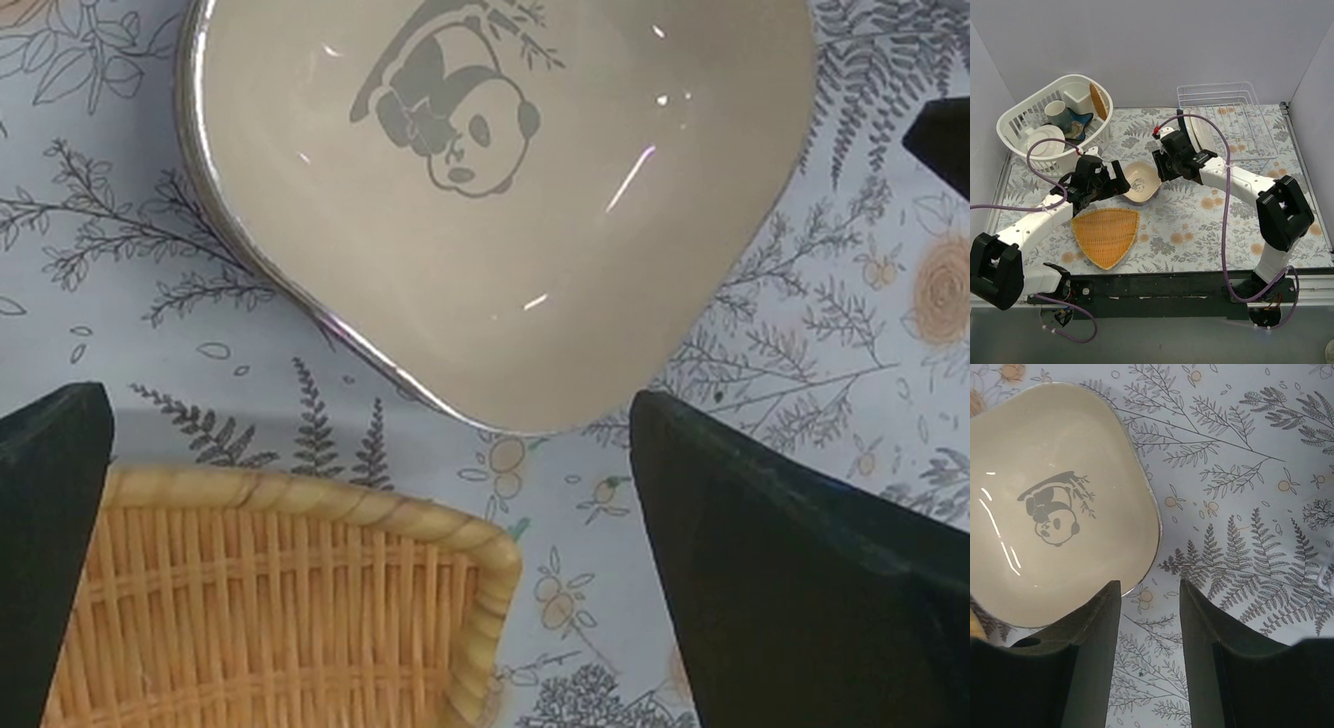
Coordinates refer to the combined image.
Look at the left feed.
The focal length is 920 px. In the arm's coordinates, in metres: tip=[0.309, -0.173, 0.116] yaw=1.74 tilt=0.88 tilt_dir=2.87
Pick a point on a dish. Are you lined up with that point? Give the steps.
Dish: at (500, 257)
Spot straight below the gripper: (197, 334)
Gap right in the image ≈ 0.076 m
Gap up in the image ≈ 0.019 m
Image right, in the arm's axes = (cos(yaw), sin(yaw)) = (cos(1.74), sin(1.74)) = (-0.168, 0.986)
Image up, in the arm's axes = (-sin(yaw), cos(yaw)) = (-0.986, -0.168)
Move = gap right * image right + gap up * image up = 0.076 * (-0.168, 0.986) + 0.019 * (-0.986, -0.168) = (-0.032, 0.072) m
Target = tip + move = (0.309, -0.173) + (-0.032, 0.072) = (0.277, -0.101) m
Distance to move = sqrt((-0.032)^2 + 0.072^2) = 0.079 m
Lined up (within 0.02 m)? 0.079 >= 0.02, so no
